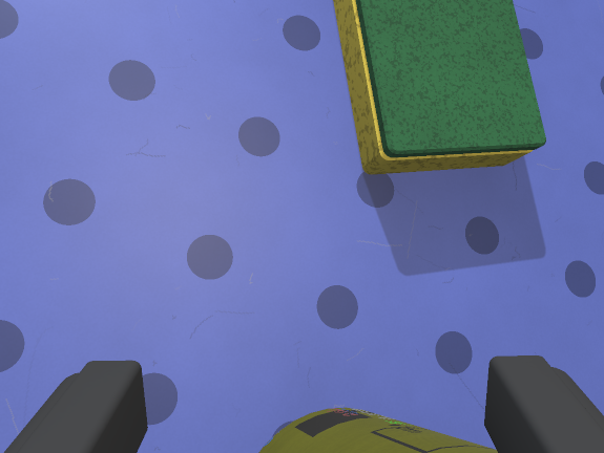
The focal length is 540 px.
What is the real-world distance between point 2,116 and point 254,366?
0.122 metres

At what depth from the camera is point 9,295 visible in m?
0.174

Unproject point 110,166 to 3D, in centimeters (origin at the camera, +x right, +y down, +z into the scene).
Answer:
(-6.8, -2.1, 19.1)

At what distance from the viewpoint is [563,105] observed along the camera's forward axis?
252 millimetres

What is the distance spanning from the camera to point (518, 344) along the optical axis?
8.60 inches

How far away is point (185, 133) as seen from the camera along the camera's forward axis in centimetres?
20.0

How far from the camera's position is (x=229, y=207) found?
7.83 inches

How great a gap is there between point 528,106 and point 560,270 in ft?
0.241

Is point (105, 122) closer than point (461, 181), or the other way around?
point (105, 122)

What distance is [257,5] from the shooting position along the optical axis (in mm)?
220

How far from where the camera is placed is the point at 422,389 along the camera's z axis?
204mm

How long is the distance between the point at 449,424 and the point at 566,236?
0.100 meters

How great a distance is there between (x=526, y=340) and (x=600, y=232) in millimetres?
66

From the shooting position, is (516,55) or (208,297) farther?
(516,55)

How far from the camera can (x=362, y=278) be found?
207 millimetres

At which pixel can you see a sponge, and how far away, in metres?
(435, 69), 0.203 metres

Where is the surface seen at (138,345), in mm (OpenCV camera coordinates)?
(-55, 40, 181)
